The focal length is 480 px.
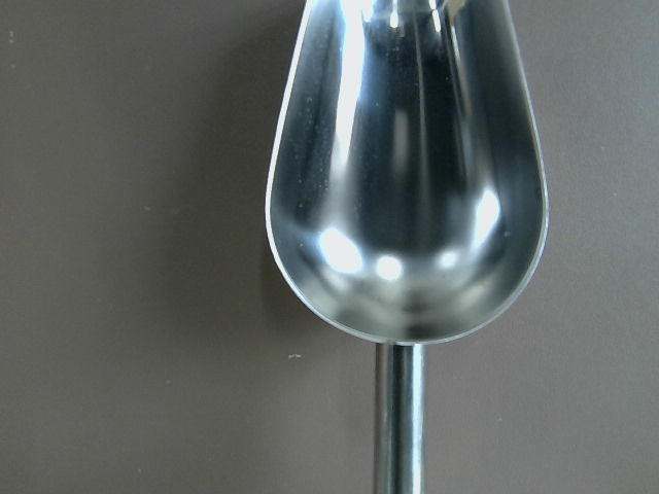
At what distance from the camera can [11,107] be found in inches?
8.07

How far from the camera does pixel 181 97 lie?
203mm

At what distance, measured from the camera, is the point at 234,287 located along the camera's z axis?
211mm

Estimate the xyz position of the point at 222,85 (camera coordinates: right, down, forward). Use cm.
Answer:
(-4.6, -6.8, 20.2)

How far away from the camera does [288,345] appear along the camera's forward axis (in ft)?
0.70

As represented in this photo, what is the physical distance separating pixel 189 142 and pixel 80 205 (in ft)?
0.18

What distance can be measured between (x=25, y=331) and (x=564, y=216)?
24.5 cm

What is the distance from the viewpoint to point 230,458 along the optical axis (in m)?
0.22

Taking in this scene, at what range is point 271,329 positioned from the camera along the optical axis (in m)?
0.21

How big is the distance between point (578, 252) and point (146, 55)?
20.3 centimetres

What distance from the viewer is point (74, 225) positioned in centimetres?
21.0

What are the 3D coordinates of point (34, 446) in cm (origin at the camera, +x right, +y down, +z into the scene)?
(-13.9, 9.4, 22.1)

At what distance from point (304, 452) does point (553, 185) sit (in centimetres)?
16.2

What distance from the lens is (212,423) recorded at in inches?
8.58

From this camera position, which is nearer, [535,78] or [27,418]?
[535,78]

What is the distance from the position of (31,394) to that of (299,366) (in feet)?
0.41

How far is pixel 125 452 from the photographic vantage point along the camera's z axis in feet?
0.72

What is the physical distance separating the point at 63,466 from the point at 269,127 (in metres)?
0.18

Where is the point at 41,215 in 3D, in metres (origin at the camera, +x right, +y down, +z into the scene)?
(-0.127, -0.013, 0.210)

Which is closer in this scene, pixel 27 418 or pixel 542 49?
pixel 542 49
